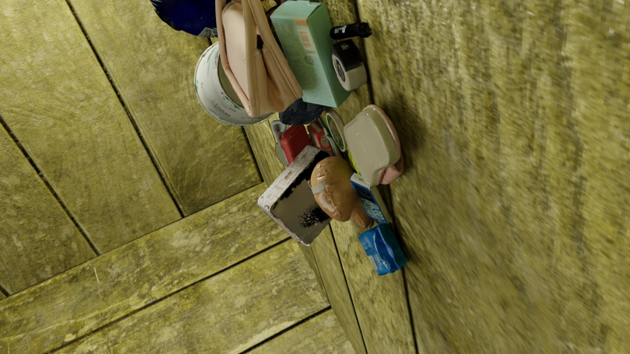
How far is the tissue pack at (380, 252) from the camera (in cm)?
112.7
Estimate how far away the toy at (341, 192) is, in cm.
113.1
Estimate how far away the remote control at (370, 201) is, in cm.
104.3
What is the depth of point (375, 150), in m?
0.829
